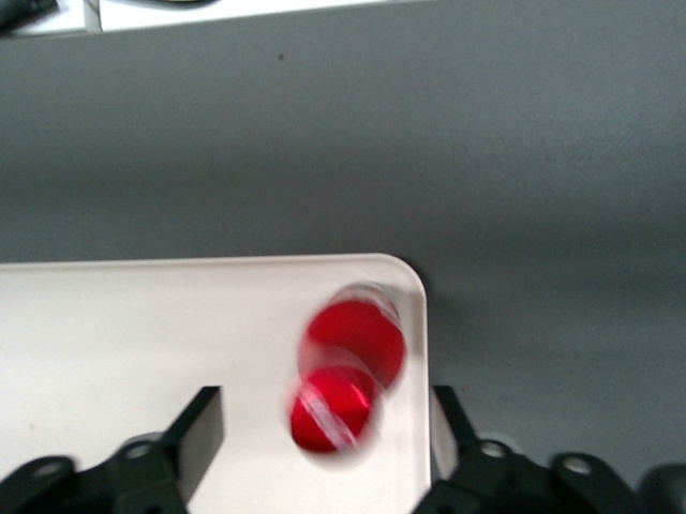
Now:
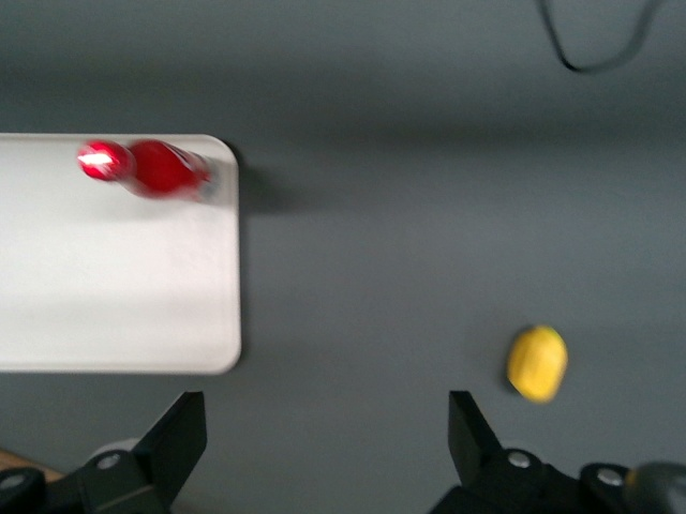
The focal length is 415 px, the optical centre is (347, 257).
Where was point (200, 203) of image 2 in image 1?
hidden
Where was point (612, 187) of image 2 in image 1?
out of view
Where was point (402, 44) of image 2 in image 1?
out of view
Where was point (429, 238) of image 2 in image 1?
out of view
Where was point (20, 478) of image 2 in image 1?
on the gripper
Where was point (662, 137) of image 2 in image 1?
out of view
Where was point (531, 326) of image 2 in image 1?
out of view
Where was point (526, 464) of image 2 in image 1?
on the gripper
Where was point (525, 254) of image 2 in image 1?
out of view
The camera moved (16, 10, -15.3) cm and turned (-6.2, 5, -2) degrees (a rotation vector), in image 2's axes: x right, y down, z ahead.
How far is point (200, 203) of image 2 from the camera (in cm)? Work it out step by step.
Same point in image 1: hidden, so can't triangulate
Depth ≈ 45.2 cm
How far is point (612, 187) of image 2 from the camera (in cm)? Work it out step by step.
Same point in image 1: out of view, so can't triangulate
Depth ≈ 46.7 cm
